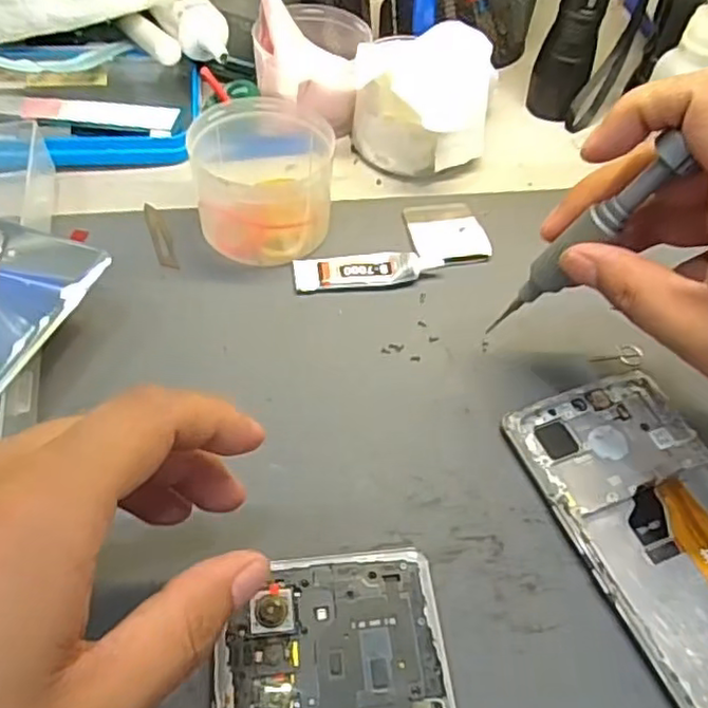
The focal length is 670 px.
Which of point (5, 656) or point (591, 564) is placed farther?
point (591, 564)

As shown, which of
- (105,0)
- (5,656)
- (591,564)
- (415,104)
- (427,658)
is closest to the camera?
(5,656)

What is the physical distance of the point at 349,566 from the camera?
226 mm

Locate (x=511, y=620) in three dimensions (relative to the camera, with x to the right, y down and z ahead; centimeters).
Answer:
(5.4, 9.1, 22.7)

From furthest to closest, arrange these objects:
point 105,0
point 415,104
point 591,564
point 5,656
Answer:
point 105,0 → point 415,104 → point 591,564 → point 5,656

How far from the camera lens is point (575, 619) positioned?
228 millimetres

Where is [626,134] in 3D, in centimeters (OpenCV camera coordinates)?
(8.7, -7.0, 21.7)

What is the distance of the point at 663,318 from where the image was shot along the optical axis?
0.21 meters

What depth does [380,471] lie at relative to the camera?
0.26 meters

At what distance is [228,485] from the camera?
0.21m

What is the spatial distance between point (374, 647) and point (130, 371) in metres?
0.15

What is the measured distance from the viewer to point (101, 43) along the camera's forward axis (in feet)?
1.32

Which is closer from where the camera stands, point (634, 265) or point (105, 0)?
point (634, 265)

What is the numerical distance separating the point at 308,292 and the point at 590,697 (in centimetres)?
19.3

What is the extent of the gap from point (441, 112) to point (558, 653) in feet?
0.80

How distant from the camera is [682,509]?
0.25 m

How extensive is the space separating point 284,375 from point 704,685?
186 millimetres

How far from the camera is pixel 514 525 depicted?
0.25m

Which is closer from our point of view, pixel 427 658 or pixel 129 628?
pixel 129 628

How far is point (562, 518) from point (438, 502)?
45 mm

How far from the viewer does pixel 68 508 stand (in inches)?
5.29

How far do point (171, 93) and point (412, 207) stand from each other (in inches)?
7.14

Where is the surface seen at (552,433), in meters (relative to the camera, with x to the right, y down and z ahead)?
(0.080, 0.032, 0.270)
